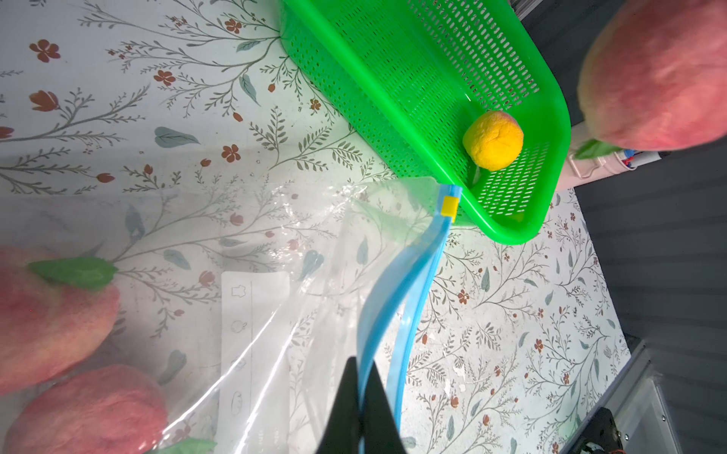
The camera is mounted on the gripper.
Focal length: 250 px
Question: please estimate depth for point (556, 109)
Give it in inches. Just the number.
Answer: 13.6

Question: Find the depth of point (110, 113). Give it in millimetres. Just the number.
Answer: 206

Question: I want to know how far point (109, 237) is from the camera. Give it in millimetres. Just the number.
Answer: 192

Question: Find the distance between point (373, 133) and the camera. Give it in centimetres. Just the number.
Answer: 27.5

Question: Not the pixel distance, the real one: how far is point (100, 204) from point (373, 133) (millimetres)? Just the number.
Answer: 239

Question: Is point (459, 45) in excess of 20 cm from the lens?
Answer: yes

